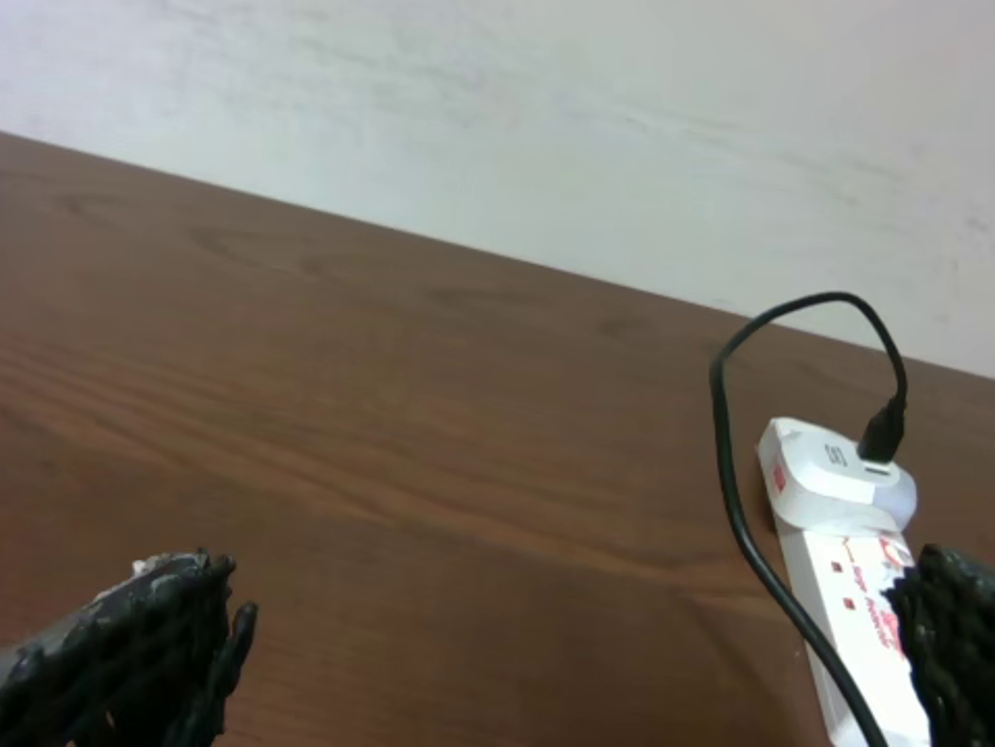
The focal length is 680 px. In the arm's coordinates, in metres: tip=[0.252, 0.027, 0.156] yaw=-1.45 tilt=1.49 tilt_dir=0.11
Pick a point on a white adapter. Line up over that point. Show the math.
White adapter: pixel (842, 496)
Spot straight below the gripper: below the picture
Offset right in the picture ≈ 0.161 m
Offset up in the picture ≈ 0.189 m
Picture right, in the arm's axes = (cos(yaw), sin(yaw)) = (cos(-1.45), sin(-1.45)) = (0.121, -0.993)
Picture up, in the arm's axes = (-sin(yaw), cos(yaw)) = (0.993, 0.121)
Move = offset right × picture right + offset up × picture up = 0.161 × (0.121, -0.993) + 0.189 × (0.993, 0.121) = (0.207, -0.137) m
Target = tip + move = (0.252, 0.027) + (0.207, -0.137) = (0.459, -0.110) m
Distance to move = √(0.207² + (-0.137)²) = 0.248 m
Lined up before the move (within 0.02 m)? 0.248 ≥ 0.02, so no
